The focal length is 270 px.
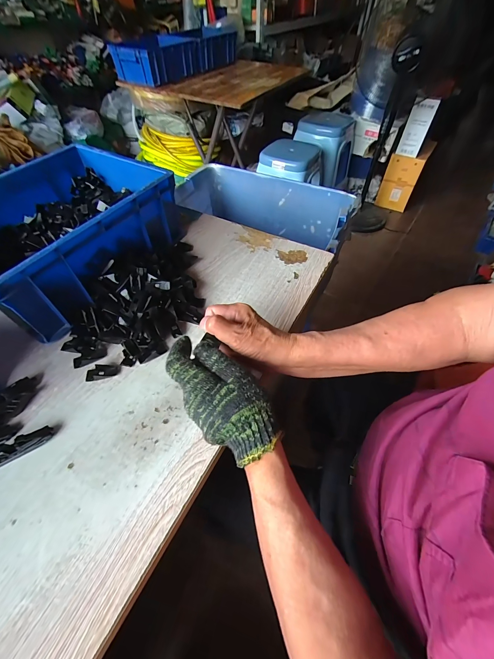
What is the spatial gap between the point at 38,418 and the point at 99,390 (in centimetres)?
7.5

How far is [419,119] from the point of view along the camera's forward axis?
64.62 inches

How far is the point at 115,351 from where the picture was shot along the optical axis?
1.346 feet

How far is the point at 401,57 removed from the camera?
1.201 meters

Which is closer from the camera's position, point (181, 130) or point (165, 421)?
point (165, 421)

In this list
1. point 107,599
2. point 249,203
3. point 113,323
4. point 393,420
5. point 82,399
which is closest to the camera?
point 107,599

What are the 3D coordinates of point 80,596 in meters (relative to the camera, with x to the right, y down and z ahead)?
(-0.152, 0.245, 0.252)

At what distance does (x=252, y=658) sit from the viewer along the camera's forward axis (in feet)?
2.484

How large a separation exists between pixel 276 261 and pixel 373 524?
417 mm

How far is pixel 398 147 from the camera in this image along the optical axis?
1771 millimetres

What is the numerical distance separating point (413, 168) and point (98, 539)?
2388 millimetres

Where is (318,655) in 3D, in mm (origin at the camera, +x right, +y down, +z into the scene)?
(56, 255, 215)

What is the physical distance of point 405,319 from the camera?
31.7cm

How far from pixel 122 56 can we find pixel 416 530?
5.968 feet

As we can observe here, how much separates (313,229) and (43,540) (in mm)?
900

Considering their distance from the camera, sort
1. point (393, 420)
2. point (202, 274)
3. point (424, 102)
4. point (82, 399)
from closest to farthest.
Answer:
point (393, 420), point (82, 399), point (202, 274), point (424, 102)

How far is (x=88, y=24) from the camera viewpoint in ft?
6.051

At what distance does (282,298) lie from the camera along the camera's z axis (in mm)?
468

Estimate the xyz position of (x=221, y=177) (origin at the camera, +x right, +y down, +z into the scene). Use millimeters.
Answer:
(-86, -504, 911)

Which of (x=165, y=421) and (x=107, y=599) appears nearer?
(x=107, y=599)

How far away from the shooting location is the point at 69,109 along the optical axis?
200.0 cm

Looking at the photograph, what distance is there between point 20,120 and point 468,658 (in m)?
2.499

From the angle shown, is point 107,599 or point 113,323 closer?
point 107,599
